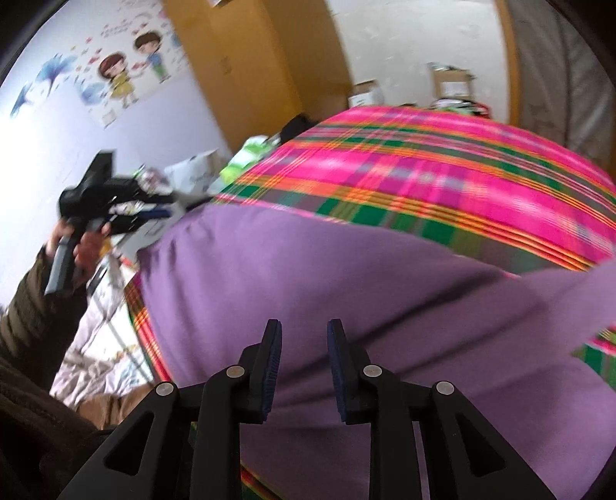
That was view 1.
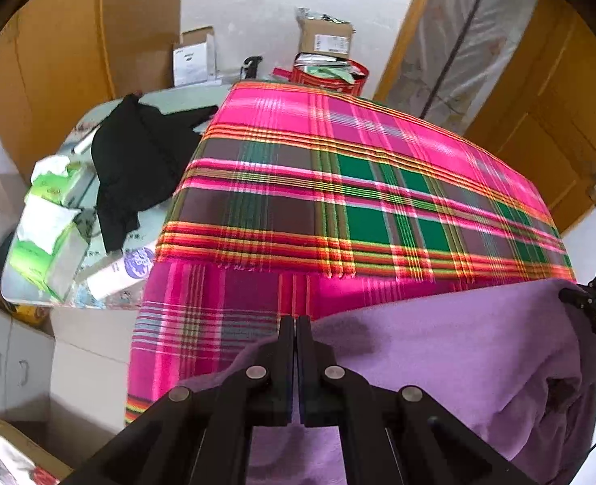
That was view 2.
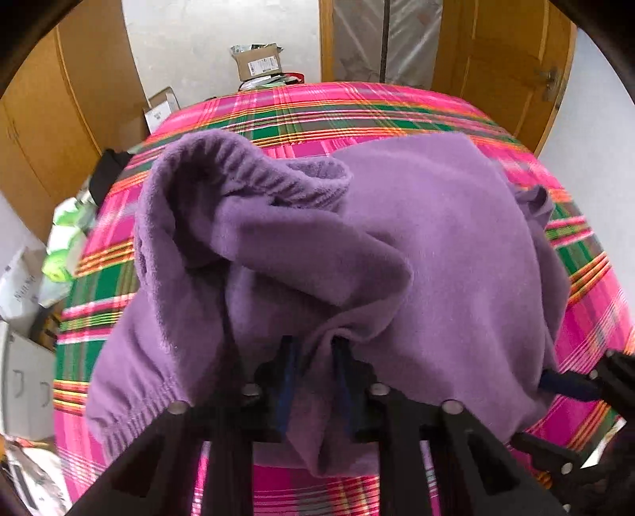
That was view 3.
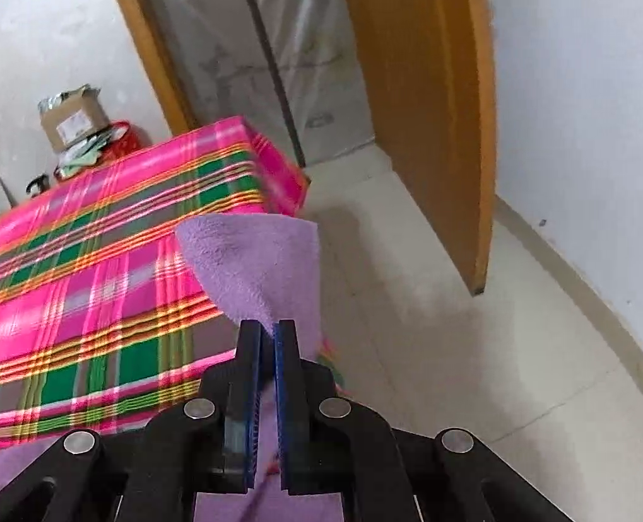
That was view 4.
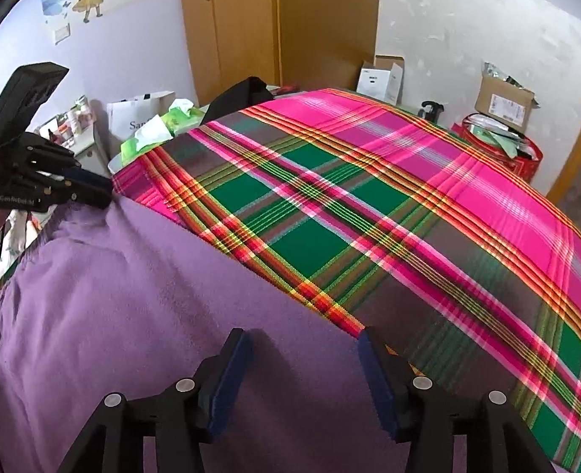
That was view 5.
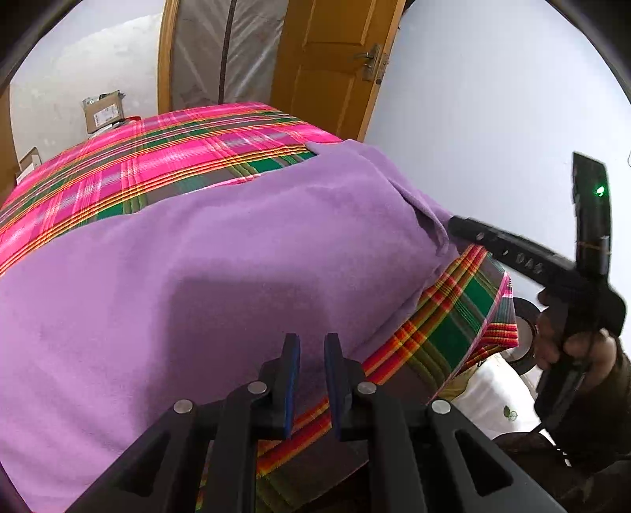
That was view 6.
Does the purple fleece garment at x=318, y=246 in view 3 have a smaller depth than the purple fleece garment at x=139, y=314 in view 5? Yes.
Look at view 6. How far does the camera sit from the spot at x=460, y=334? 15.9cm.
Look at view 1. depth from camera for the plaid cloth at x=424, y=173 27.1cm.
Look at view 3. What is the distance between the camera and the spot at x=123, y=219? 20.8cm.
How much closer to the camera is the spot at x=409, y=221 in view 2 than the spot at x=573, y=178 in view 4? 64.1cm.
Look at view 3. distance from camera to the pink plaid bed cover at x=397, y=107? 33.2cm.
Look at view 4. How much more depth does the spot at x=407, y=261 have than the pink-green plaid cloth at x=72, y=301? 95.1cm.
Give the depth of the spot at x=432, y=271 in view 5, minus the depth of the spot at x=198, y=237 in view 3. 3.5cm.
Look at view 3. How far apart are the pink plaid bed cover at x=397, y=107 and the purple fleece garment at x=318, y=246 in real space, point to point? 38.9cm.
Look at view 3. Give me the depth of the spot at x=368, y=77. 114.8cm.
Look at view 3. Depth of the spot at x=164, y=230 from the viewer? 8.4cm.
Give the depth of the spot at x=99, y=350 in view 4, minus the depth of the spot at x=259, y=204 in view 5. 8.4cm.
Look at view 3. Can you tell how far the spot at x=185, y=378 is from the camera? 8.7cm.
